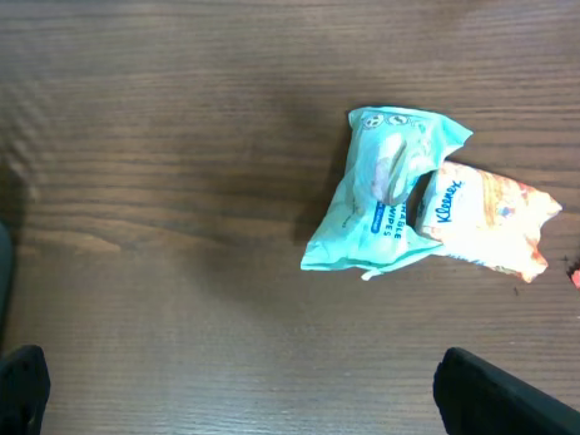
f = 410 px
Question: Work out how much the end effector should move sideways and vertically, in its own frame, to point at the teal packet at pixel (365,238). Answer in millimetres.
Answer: right 71 millimetres and down 34 millimetres

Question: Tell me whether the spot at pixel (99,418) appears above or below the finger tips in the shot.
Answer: below

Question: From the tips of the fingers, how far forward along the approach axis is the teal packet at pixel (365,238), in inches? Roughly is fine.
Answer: 5 inches

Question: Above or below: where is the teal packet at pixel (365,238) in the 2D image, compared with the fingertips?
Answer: above

